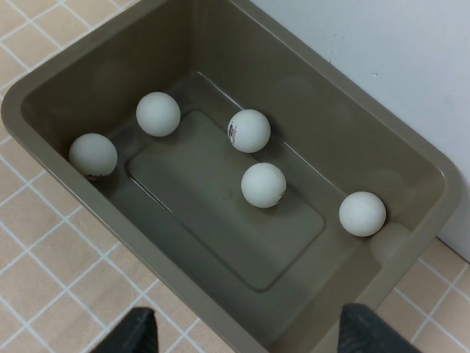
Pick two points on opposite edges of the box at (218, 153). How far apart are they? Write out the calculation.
Physical size ≈ 30.8 cm
Edges: (81, 39), (387, 294)
Size in pixels = √((387 - 81)² + (294 - 39)²) = 398 px
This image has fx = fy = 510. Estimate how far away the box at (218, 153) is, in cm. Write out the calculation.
Distance = focal length × physical size / size in pixels = 510 × 30.8 / 398 = 39.5 cm
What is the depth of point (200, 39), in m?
0.488
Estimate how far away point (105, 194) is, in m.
0.453
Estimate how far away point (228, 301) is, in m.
0.427
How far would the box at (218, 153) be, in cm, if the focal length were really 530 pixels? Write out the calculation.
Distance = focal length × physical size / size in pixels = 530 × 30.8 / 398 = 41.0 cm
